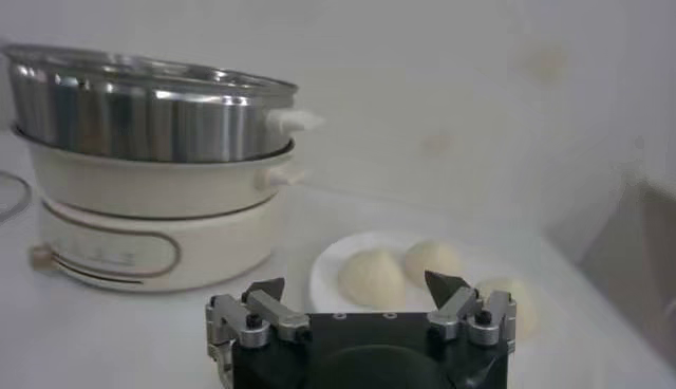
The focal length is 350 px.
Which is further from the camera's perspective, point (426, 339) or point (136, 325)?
point (136, 325)

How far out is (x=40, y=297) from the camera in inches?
11.53

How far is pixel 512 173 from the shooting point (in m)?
0.663

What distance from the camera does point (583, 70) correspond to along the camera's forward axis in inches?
23.66

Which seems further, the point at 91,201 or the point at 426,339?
the point at 91,201

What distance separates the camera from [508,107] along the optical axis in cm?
63.4

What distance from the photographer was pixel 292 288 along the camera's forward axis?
0.401m

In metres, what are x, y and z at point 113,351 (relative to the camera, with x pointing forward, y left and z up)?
(0.275, 0.181, -0.120)

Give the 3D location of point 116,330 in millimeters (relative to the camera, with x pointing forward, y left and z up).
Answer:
(292, 190, -110)

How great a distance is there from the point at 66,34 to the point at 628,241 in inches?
48.08

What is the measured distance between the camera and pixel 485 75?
627 millimetres

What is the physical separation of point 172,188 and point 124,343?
0.439 ft

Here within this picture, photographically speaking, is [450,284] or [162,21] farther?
[162,21]

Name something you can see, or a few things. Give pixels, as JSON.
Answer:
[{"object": "baozi", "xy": [373, 278]}]

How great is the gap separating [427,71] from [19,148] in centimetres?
65.2

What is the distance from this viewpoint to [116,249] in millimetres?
296

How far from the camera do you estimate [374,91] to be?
66.3 cm

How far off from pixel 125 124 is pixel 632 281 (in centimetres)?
86.7
